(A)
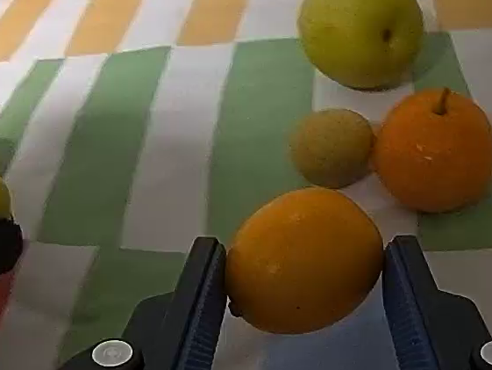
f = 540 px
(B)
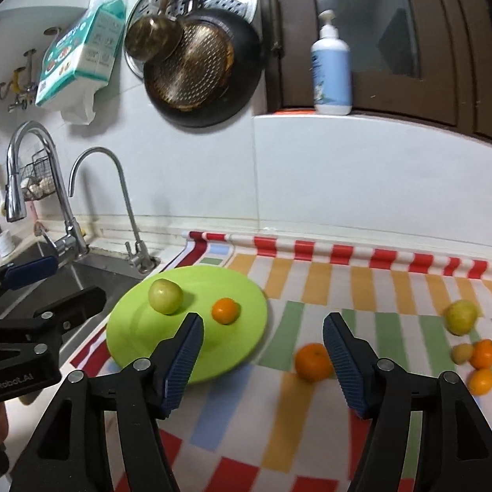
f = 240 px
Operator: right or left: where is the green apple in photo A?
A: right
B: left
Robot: A
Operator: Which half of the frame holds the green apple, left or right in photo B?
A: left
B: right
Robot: A
